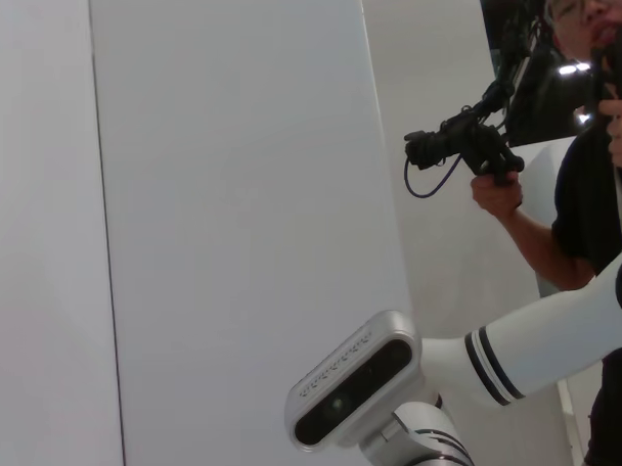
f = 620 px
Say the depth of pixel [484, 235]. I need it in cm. 168.4 centimetres
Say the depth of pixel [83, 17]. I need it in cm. 86.2 centimetres
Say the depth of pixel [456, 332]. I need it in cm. 164.3 centimetres
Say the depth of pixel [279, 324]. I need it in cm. 77.7 centimetres
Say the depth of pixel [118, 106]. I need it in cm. 85.0 centimetres
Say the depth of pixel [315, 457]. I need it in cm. 75.8 centimetres
